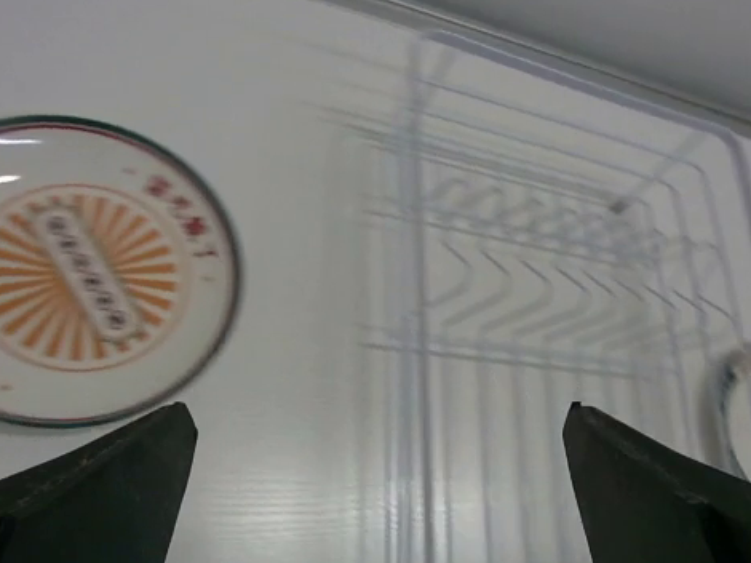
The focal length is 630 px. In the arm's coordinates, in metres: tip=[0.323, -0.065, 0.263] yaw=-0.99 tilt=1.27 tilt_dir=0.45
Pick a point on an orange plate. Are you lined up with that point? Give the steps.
Orange plate: pixel (59, 269)
Spot straight below the gripper: (219, 517)
Gap right in the picture ~ -0.109 m
Gap up in the picture ~ 0.138 m
Picture right, in the arm's axes = (cos(yaw), sin(yaw)) = (cos(-0.99), sin(-0.99)) = (0.549, -0.836)
Picture up, in the arm's axes = (-sin(yaw), cos(yaw)) = (0.836, 0.549)
Move = gap right * picture right + gap up * picture up = -0.109 * (0.549, -0.836) + 0.138 * (0.836, 0.549) = (0.056, 0.167) m
New position = tip + move = (0.323, -0.065) + (0.056, 0.167) = (0.379, 0.102) m
Distance to move = sqrt(0.056**2 + 0.167**2) = 0.176 m
Lined up (within 0.02 m)? 0.176 >= 0.02, so no
